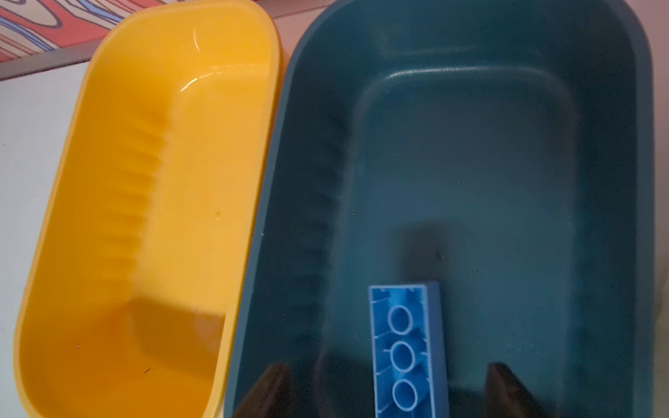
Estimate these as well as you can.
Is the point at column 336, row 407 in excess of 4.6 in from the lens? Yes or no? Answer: yes
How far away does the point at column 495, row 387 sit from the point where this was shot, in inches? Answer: 3.4 in
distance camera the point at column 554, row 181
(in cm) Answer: 17.7 cm
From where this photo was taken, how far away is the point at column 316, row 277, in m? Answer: 0.224 m
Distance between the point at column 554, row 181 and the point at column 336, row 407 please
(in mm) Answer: 174 mm
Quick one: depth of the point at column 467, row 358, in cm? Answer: 18.9 cm
